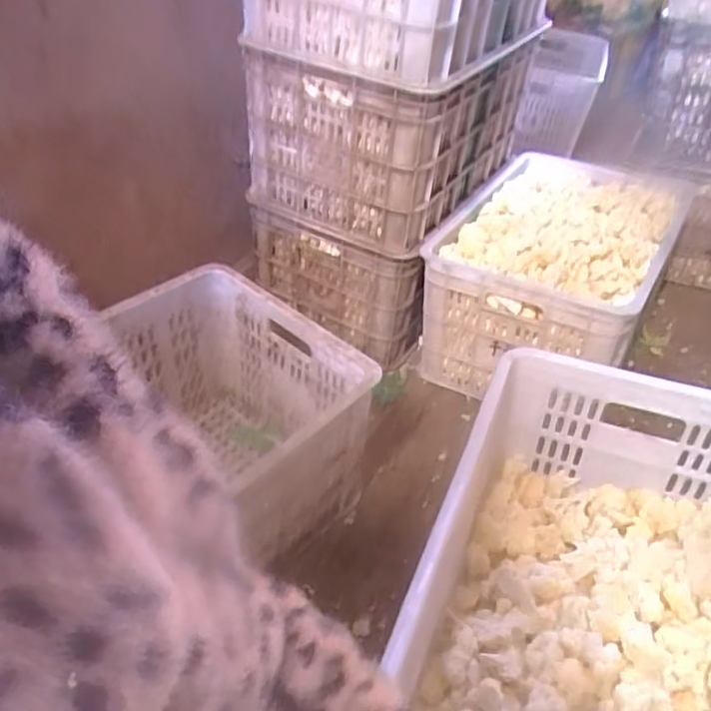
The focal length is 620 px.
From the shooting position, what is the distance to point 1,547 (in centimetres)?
12.5

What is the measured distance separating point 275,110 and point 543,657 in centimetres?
91.9

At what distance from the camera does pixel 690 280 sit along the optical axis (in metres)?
1.43

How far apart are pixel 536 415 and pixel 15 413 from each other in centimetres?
76.7

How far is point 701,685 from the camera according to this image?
0.61 meters

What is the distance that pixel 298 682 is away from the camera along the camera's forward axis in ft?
0.83

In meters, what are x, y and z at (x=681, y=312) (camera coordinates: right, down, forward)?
(0.725, -0.097, 1.387)

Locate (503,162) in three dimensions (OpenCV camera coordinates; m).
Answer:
(0.307, -0.400, 1.292)

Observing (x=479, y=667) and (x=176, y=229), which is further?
(x=176, y=229)

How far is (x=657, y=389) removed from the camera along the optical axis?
74.3 cm

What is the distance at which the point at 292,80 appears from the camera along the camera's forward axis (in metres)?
1.04

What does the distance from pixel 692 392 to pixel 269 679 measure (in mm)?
655

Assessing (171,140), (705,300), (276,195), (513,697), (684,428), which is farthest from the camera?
(705,300)

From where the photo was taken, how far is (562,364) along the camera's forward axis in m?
0.78

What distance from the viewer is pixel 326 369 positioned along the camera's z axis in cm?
92.5

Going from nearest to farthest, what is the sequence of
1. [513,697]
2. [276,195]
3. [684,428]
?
[513,697] < [684,428] < [276,195]

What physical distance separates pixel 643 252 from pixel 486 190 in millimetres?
333

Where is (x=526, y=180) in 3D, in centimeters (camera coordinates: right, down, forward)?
(34.0, -34.8, 123.7)

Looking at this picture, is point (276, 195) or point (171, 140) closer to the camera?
point (171, 140)

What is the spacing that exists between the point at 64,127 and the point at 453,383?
78.7 cm

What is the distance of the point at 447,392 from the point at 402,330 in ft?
0.50

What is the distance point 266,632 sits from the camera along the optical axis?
24.9 centimetres
